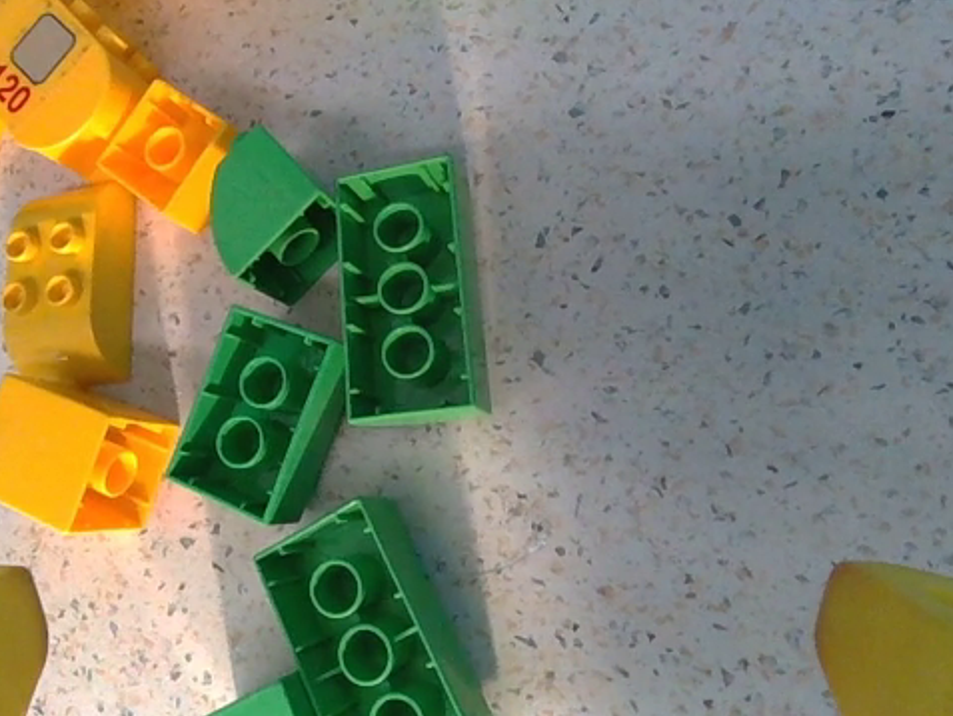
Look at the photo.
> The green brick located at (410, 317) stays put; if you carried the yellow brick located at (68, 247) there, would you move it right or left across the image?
right
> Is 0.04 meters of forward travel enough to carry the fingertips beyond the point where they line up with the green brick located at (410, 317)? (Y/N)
N
